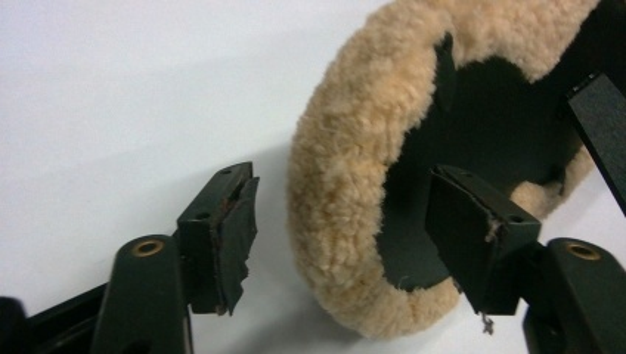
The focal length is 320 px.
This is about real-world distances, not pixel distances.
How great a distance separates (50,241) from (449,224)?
0.493 feet

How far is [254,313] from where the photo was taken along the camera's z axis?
131mm

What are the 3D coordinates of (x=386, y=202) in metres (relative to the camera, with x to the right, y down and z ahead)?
(0.022, 0.008, 0.098)

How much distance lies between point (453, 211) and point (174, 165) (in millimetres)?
137

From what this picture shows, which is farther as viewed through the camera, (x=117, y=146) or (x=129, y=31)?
(x=129, y=31)

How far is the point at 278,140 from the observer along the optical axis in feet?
0.65

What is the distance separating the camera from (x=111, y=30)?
0.23m

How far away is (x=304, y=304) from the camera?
138mm

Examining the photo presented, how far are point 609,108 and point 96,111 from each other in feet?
0.80

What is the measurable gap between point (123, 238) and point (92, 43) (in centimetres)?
15.4

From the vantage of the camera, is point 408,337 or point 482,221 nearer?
point 482,221

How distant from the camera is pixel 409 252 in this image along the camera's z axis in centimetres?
11.2

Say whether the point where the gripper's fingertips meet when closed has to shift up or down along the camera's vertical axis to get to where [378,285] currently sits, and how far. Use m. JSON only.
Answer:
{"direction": "down", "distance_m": 0.033}

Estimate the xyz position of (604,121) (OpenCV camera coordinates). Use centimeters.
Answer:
(11.5, -2.2, 12.5)

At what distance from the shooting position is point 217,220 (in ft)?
0.25

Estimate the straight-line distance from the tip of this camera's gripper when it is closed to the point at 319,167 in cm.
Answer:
1.6

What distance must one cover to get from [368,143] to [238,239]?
0.05m

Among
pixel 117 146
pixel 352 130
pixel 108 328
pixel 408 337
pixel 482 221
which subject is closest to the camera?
pixel 108 328

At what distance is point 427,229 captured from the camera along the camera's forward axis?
10.3 centimetres

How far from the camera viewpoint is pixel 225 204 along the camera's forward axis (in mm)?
83

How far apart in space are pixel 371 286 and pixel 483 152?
6.7 cm

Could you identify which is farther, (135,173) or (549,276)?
(135,173)

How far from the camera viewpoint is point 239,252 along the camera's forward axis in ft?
0.29

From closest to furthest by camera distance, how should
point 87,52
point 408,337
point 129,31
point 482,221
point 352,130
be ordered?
point 482,221 < point 352,130 < point 408,337 < point 87,52 < point 129,31

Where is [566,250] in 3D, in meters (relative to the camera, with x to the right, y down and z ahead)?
(0.051, 0.015, 0.064)

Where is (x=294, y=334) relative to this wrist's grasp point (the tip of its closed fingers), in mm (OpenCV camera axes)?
(-17, 56, 16)

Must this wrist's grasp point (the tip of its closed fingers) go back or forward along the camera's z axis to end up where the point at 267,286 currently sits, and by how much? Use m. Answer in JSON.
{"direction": "forward", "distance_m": 0.026}
